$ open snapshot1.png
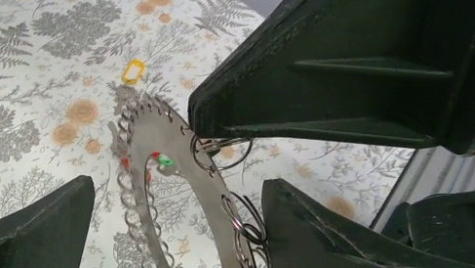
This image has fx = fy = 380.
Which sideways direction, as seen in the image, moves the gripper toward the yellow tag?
Left
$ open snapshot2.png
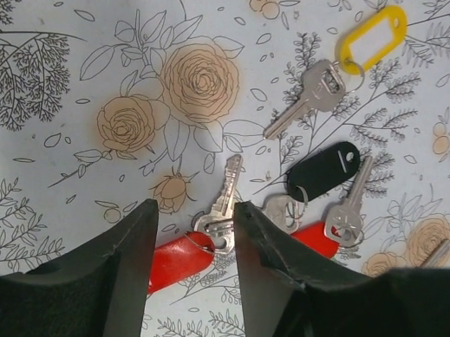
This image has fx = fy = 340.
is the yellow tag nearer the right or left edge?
Right
